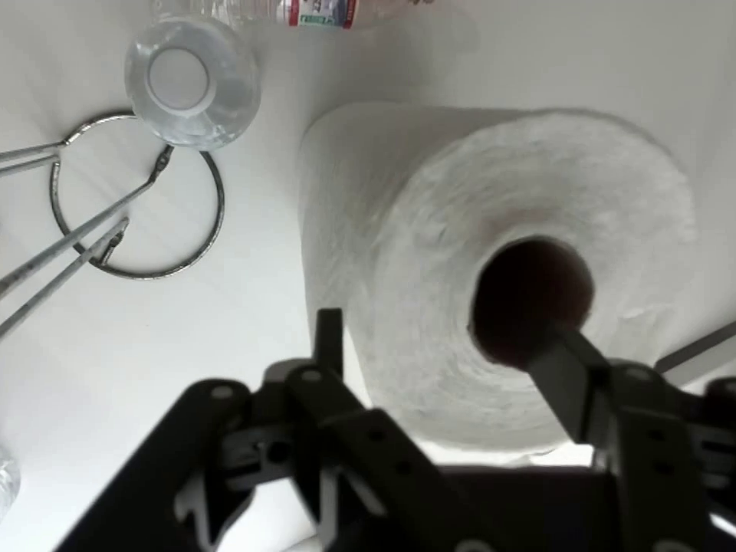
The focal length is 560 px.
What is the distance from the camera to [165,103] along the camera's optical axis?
0.747 ft

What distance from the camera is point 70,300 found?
1.421 ft

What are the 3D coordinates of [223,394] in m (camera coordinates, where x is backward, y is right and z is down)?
(-0.112, -0.029, 0.024)

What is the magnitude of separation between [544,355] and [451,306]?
2.9 cm

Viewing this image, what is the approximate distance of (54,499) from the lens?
0.485 metres

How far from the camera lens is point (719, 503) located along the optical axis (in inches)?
4.66

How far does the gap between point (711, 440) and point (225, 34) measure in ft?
0.767

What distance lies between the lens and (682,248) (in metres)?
0.175

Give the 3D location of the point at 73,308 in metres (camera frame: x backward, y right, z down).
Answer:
(-0.435, -0.234, 0.026)

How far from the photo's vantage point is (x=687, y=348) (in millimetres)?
565

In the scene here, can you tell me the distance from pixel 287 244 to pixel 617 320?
0.310 metres

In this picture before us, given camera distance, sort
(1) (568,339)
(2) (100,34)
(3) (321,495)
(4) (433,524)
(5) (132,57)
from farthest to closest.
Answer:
(2) (100,34)
(5) (132,57)
(1) (568,339)
(3) (321,495)
(4) (433,524)

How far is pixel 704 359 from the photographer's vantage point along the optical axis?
558 mm

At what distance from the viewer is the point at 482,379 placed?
0.594 ft

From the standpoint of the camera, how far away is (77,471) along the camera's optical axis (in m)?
0.481

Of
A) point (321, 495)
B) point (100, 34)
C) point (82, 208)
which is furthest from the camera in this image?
point (82, 208)

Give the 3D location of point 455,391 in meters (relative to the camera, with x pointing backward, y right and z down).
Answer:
(-0.181, 0.028, 0.037)

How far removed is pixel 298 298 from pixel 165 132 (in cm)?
24.5

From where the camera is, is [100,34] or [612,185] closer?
[612,185]

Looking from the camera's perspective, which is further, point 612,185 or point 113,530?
point 612,185

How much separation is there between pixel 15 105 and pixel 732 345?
647 mm

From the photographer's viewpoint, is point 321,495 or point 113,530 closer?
point 113,530

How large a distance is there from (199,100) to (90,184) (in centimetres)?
22.4
